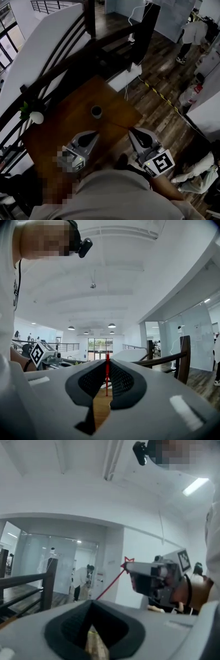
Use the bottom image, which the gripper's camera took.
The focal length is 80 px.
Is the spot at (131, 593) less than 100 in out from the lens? yes
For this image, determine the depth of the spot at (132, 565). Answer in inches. The camera is 8.4 in from the spot at (132, 565).
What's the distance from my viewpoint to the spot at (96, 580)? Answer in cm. 272.3 cm.
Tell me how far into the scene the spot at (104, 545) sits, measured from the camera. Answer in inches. The spot at (104, 545) sits about 152.9 in away.
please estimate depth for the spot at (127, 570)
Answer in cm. The depth is 21.9 cm.
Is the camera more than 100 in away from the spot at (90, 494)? no
